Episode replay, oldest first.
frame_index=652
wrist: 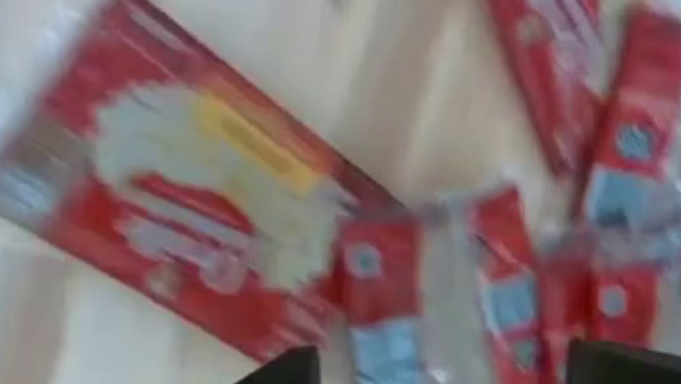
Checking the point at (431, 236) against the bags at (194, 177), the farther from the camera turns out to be the point at (431, 236).
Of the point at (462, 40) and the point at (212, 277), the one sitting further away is the point at (462, 40).
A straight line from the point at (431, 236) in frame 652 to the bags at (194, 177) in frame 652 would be 12.7 centimeters long.
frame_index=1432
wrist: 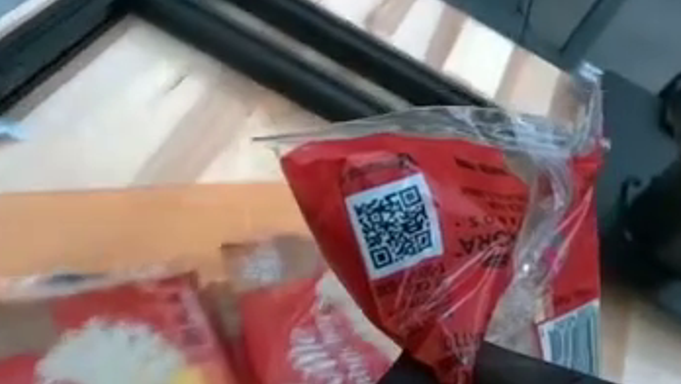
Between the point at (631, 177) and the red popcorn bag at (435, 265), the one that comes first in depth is the red popcorn bag at (435, 265).
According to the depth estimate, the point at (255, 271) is 24.7 centimeters from the camera.
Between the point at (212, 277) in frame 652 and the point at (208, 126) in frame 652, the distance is 6.9 centimeters.
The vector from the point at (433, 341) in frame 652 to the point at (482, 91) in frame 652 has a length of 14.5 centimeters.
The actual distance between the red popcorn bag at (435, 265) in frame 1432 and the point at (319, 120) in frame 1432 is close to 29.7 centimeters.
